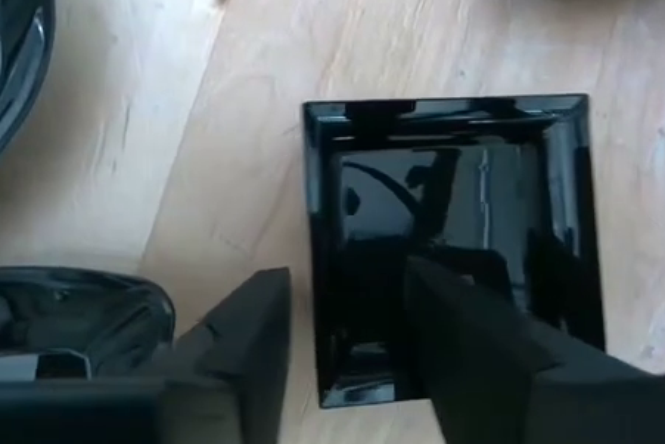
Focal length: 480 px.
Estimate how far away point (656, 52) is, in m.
0.119
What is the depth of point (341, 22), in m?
0.114
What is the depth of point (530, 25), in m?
0.117
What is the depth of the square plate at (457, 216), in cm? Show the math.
Real span ≈ 6.1 cm
Edges: (311, 255), (597, 239)
Span in pixels = √((597 - 311)² + (255 - 239)²) = 286 px
Depth = focal length · real span / span in pixels = 480 · 6.1 / 286 = 10.2 cm
